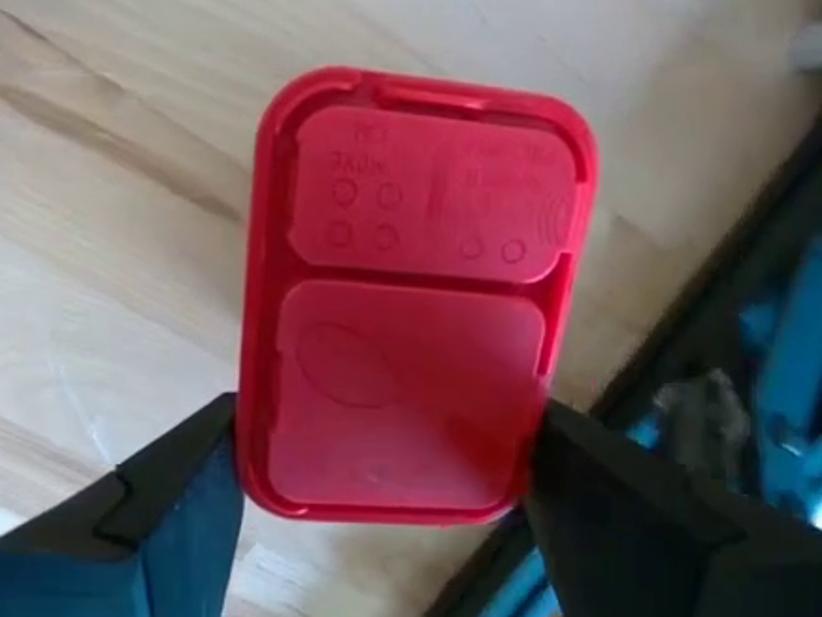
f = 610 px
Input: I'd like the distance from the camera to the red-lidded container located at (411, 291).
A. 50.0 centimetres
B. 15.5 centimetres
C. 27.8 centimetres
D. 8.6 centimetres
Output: D
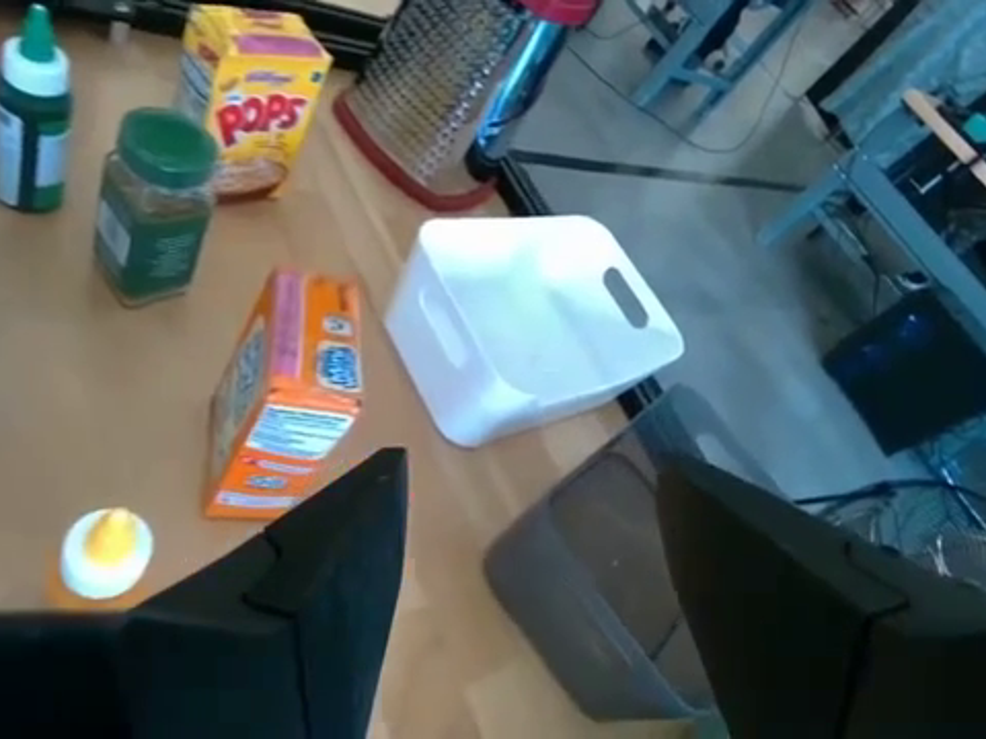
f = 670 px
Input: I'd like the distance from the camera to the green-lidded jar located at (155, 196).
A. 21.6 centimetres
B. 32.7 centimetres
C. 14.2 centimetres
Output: B
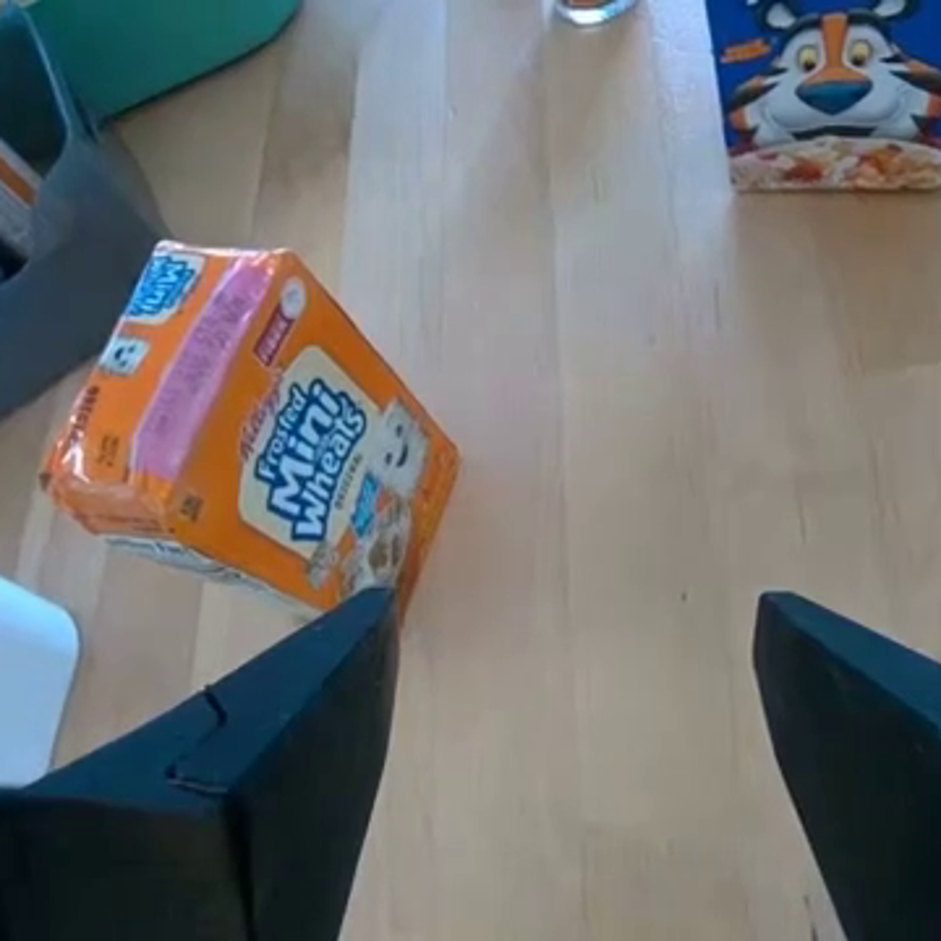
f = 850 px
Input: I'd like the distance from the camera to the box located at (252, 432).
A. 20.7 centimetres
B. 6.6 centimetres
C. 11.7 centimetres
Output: A
